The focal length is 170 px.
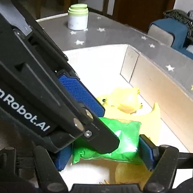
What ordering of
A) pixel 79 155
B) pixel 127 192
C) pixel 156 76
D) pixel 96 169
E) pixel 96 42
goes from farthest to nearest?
pixel 96 42 > pixel 156 76 > pixel 96 169 > pixel 79 155 > pixel 127 192

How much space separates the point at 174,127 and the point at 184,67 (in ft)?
0.78

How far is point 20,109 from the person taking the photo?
2.66 inches

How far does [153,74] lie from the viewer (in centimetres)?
25.3

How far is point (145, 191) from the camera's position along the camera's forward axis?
54mm

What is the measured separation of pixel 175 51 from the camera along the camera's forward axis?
0.47 m

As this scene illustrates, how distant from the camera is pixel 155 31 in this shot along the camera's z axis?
108.9 cm

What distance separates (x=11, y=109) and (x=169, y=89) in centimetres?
21.9

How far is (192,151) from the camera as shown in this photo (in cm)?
20.9

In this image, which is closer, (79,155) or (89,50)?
(79,155)

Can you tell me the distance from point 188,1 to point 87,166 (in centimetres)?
196.9

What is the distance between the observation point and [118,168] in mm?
163

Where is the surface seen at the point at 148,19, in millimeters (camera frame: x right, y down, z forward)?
(705, -1076, 2120)

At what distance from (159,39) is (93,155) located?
3.744 ft

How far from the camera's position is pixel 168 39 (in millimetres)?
1050

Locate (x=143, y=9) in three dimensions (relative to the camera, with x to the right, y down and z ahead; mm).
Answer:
(649, -1222, 2092)

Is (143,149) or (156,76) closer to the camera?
(143,149)
